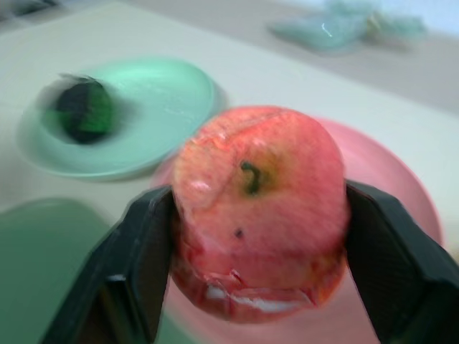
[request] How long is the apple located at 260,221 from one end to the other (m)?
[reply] Approximately 0.070 meters
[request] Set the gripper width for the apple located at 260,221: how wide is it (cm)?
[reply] Approximately 5.0 centimeters
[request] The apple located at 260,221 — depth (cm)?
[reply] Approximately 7.5 centimeters
